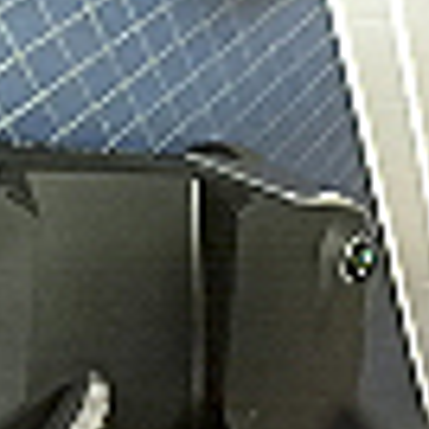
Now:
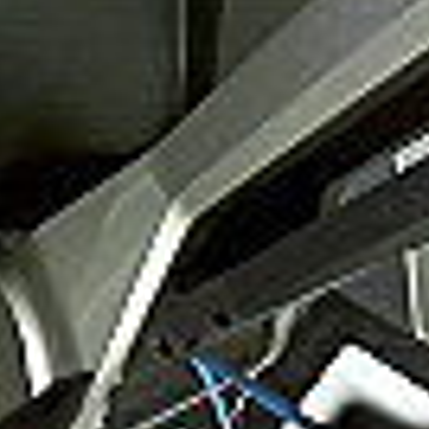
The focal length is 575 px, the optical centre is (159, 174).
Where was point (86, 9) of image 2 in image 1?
[123, 355]
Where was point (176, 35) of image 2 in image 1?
[192, 355]
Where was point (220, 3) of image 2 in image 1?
[227, 336]
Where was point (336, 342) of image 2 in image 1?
out of view
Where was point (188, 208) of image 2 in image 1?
out of view
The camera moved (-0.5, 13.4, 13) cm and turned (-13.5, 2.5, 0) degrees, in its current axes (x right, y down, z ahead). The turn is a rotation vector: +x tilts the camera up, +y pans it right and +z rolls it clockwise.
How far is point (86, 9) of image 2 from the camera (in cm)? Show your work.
In image 1: (123, 355)
Lens distortion: small
Corrected for the turn = (123, 355) rotated by (13.5, -2.5, 0) degrees = (100, 214)
Shift in y = 214 − 9 = 205 px
Pixels from centre = 214 − 174 = 40 px
Depth = (focal length × move down − pixels from centre × move ahead) / shift = (575 × 13.4 − 40 × 13) / 205 = (7705 − 520) / 205 = 7185 / 205 = 35.0 cm
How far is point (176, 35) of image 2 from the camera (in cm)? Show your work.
In image 1: (192, 355)
Lens distortion: small
Corrected for the turn = (192, 355) rotated by (13.5, -2.5, 0) degrees = (166, 214)
Shift in y = 214 − 35 = 179 px
Pixels from centre = 214 − 174 = 40 px
Depth = (focal length × move down − pixels from centre × move ahead) / shift = (575 × 13.4 − 40 × 13) / 179 = (7705 − 520) / 179 = 7185 / 179 = 40.1 cm
